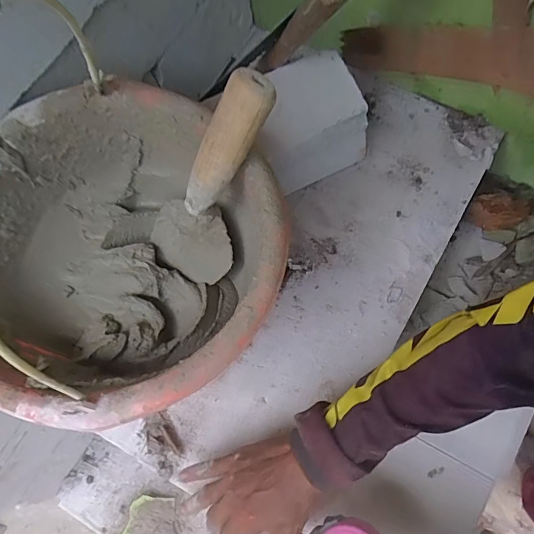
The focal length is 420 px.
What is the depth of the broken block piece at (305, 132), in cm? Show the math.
Endpoints: (282, 65), (332, 174)
Physical size ≈ 14.5 cm
Apparent size = √((332 − 282)² + (174 − 65)²) = 120 px
Depth = focal length × physical size / apparent size = 420 × 14.5 / 120 = 50.8 cm
